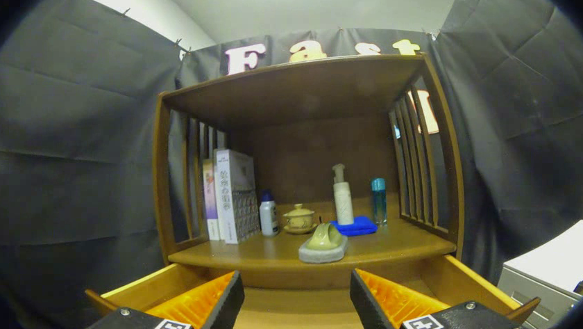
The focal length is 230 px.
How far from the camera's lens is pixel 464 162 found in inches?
37.01

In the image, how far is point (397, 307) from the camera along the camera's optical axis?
0.08m

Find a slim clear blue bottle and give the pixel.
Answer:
[379,199]

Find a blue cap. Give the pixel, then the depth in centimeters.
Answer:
[267, 196], 56.4 centimeters

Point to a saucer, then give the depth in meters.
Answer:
(298, 231), 0.540 meters

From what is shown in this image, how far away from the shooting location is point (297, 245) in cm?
44.2

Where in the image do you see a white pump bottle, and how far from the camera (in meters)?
(343, 196), 0.567 meters

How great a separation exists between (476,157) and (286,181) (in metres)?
0.95

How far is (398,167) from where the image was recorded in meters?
0.61

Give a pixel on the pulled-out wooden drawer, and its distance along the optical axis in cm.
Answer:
[297,325], 27.9 cm

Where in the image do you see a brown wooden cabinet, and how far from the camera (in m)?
[304, 147], 0.693 m

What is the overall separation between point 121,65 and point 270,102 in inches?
39.74

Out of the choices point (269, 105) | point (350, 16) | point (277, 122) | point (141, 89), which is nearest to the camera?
point (269, 105)

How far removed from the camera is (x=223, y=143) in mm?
714

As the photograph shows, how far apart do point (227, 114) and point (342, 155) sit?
357 mm

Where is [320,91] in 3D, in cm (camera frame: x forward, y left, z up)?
(48.3, -6.4, 18.8)

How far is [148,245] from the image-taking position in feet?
2.60

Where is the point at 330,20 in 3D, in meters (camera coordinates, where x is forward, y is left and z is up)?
(1.997, -0.422, 1.827)

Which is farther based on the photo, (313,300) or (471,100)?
(471,100)

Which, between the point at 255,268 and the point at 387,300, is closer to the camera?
the point at 387,300

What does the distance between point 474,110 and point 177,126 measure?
1.56 meters

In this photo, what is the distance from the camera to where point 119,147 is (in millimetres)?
803

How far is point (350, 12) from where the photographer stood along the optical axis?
74.91 inches
